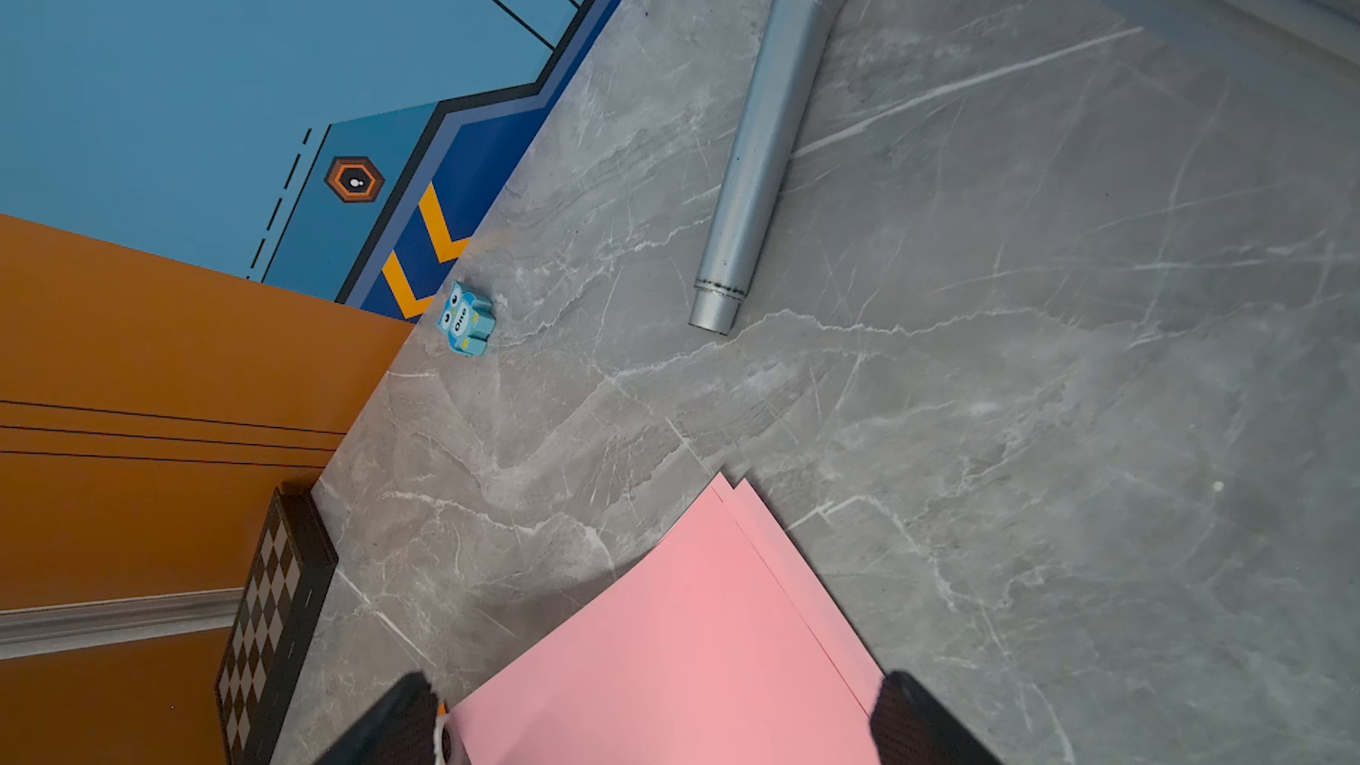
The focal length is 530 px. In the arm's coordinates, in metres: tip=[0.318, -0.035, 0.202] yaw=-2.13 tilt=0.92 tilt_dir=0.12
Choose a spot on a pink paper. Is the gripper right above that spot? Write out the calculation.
Pink paper: at (689, 700)
Spot straight below the gripper: (927, 592)
Gap right in the image ≈ -0.134 m
Gap up in the image ≈ -0.067 m
Image right, in the arm's axes = (cos(yaw), sin(yaw)) = (cos(-2.13), sin(-2.13)) = (-0.531, -0.848)
Image up, in the arm's axes = (-sin(yaw), cos(yaw)) = (0.848, -0.531)
Move = gap right × image right + gap up × image up = -0.134 × (-0.531, -0.848) + (-0.067) × (0.848, -0.531) = (0.014, 0.149) m
New position = tip + move = (0.318, -0.035) + (0.014, 0.149) = (0.332, 0.114) m
Distance to move = √(0.014² + 0.149²) = 0.150 m
Lined up (within 0.02 m)? 0.150 ≥ 0.02, so no
